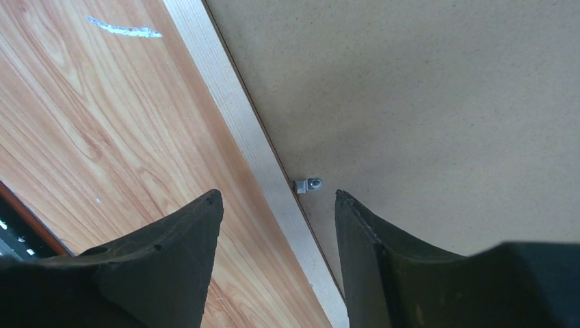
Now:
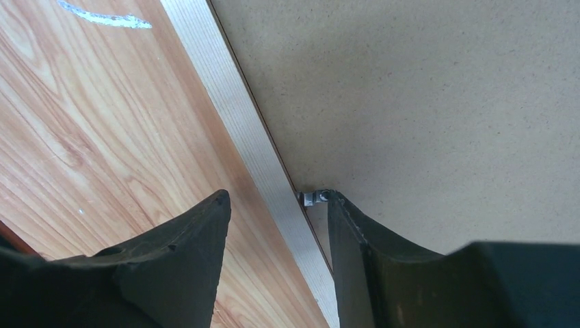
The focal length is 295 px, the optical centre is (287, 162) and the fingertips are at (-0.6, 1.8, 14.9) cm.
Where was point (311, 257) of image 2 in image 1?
[304, 242]
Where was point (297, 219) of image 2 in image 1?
[291, 205]
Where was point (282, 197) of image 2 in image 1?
[276, 185]
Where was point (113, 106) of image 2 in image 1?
[128, 105]
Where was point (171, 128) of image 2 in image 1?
[178, 123]
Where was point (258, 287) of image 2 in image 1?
[257, 275]
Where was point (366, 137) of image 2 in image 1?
[350, 129]
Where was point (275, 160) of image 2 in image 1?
[269, 151]
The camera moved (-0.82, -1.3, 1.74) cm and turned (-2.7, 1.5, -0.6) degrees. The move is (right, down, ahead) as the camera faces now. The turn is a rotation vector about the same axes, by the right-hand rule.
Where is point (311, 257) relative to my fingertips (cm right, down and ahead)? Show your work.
Match in image 1: (304, 242)
Lens distortion: small
With the camera's turn undone = (304, 242) rotated by (2.7, -1.5, 0.6) degrees = (295, 227)
Disparity in y = 227 - 257 = -30 px
Pixels from centre = 227 - 162 = 65 px
Depth = (focal length · move down - pixels from centre · move ahead) / disparity = (295 · (-1.3) - 65 · 1.74) / (-30) = (-383.5 - 113.1) / (-30) = -496.6 / (-30) = 16.6 cm
Right of the camera = (x - centre x) · depth / focal length = (311 - 287) · 16.6 / 295 = 1.4 cm
Down from the camera = (y - centre y) · depth / focal length = (257 - 162) · 16.6 / 295 = 5.3 cm
Offset = (right, down, depth) - fingertips = (1.4, 5.3, 16.6) - (-0.6, 1.8, 14.9) = (2.0, 3.5, 1.7) cm
Between the fingers? no
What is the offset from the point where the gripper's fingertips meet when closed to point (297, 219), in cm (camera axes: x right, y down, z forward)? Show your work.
Match in image 1: (291, 205)
Lens distortion: small
With the camera's turn undone = (291, 205) rotated by (2.7, -1.5, 0.6) degrees = (283, 191)
Disparity in y = 191 - 219 = -28 px
Pixels from centre = 191 - 162 = 29 px
Depth = (focal length · move down - pixels from centre · move ahead) / disparity = (295 · (-1.3) - 29 · 1.74) / (-28) = (-383.5 - 50.46) / (-28) = -433.96 / (-28) = 15.5 cm
Right of the camera = (x - centre x) · depth / focal length = (297 - 287) · 15.5 / 295 = 0.5 cm
Down from the camera = (y - centre y) · depth / focal length = (219 - 162) · 15.5 / 295 = 3.0 cm
Offset = (right, down, depth) - fingertips = (0.5, 3.0, 15.5) - (-0.6, 1.8, 14.9) = (1.1, 1.2, 0.6) cm
Between the fingers? maybe
